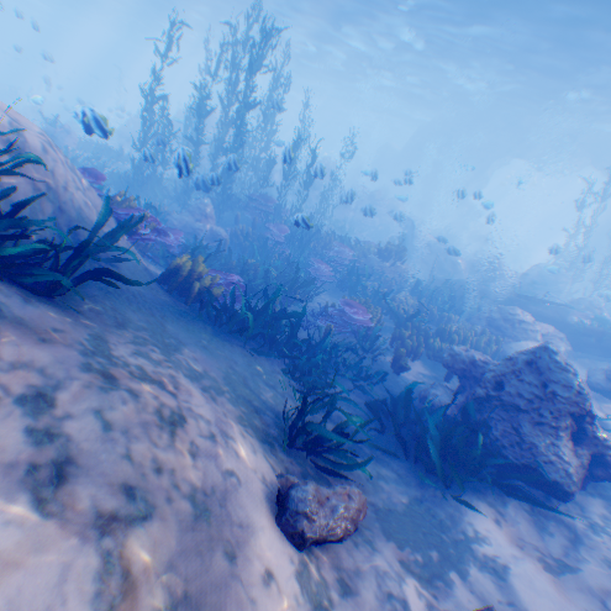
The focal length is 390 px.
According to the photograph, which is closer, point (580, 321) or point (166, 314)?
point (166, 314)

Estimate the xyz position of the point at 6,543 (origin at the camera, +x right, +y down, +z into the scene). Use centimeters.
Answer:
(-152, 121, 203)

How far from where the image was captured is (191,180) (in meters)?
12.2

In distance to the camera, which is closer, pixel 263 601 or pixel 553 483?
pixel 263 601

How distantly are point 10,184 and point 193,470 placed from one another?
4.79m

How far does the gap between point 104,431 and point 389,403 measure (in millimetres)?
5904

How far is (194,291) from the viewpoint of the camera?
7.31 metres

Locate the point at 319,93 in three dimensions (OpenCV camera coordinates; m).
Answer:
(1.78, -28.70, 51.81)

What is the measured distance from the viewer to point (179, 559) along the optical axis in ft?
8.34

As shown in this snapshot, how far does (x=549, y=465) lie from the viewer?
6.15m

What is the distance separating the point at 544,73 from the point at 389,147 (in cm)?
2223

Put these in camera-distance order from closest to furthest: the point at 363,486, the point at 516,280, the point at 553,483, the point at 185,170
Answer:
1. the point at 363,486
2. the point at 553,483
3. the point at 185,170
4. the point at 516,280

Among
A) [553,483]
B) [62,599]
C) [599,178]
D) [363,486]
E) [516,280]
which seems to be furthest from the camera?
[599,178]

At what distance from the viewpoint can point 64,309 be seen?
4.50 m

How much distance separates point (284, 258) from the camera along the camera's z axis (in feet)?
44.6

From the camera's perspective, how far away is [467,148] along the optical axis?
3784 centimetres

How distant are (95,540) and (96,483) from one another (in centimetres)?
33

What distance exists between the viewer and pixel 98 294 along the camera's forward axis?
5490mm

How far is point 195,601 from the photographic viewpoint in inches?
97.3

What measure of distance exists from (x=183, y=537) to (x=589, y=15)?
74.5 feet

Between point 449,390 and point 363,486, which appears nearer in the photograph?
point 363,486

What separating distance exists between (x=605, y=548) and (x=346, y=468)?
145 inches

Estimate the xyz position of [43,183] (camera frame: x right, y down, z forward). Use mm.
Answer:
(-4026, -1888, 5867)
